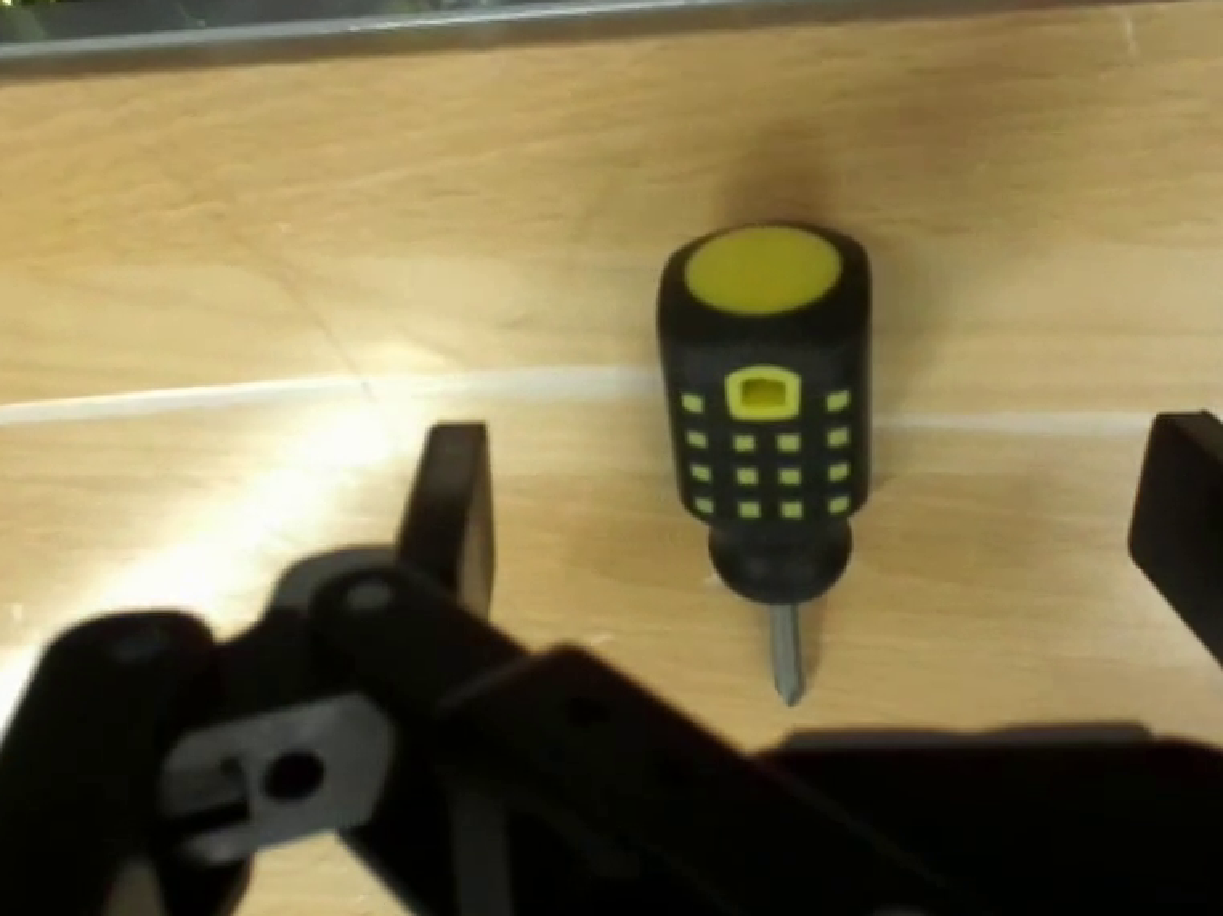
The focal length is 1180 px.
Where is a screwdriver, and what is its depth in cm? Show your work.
Pixel: (766, 281)
Endpoints: (676, 464), (867, 464)
Size in pixels = 867 - 676 = 191 px
Real size: about 2.6 cm
Distance = focal length * real size / size in pixels = 1180 * 2.6 / 191 = 16.1 cm
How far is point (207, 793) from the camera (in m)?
0.099
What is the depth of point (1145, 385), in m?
0.184
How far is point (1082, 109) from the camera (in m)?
0.164
